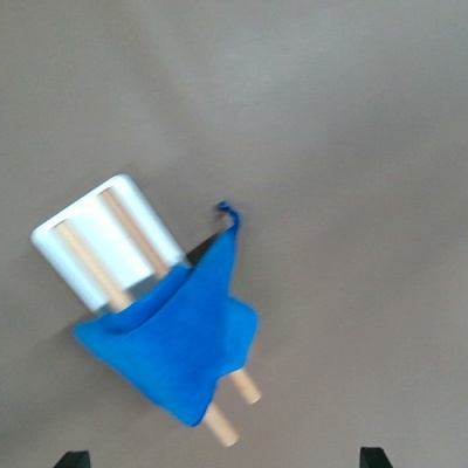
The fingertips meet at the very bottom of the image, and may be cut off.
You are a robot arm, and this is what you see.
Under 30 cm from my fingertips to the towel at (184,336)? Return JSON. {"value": true}
